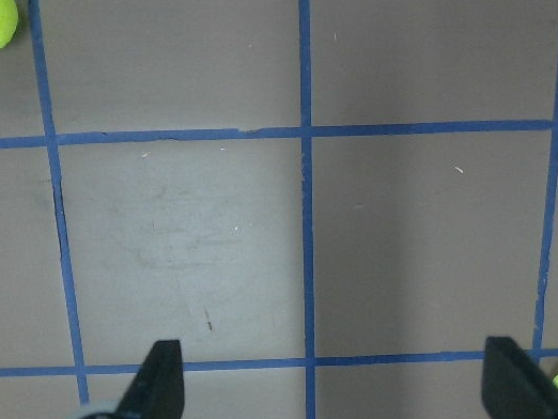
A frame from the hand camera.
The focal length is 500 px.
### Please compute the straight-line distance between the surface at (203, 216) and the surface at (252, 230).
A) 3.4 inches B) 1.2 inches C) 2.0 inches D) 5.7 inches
C

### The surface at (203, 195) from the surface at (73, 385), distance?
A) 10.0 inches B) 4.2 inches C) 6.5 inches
A

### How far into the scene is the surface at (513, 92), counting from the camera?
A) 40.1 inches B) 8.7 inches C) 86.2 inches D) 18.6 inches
D

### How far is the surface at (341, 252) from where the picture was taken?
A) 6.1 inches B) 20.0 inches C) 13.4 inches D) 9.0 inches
B

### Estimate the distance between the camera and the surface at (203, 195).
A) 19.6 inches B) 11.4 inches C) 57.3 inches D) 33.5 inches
A

